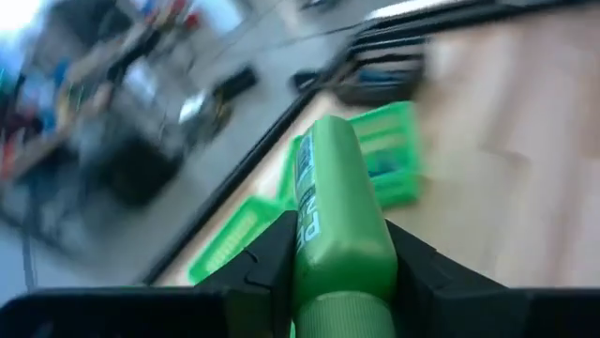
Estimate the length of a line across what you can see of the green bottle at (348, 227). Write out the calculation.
Physical span ≈ 2.4 cm
Edge pixels: (297, 226), (386, 228)
Span in pixels = √((386 − 297)² + (228 − 226)²) = 89 px
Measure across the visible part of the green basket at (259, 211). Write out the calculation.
Physical span ≈ 11.6 cm
Edge pixels: (190, 280), (269, 201)
Span in pixels = √((269 − 190)² + (280 − 201)²) = 112 px
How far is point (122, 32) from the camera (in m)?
2.879
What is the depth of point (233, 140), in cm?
275.1
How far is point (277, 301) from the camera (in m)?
0.065
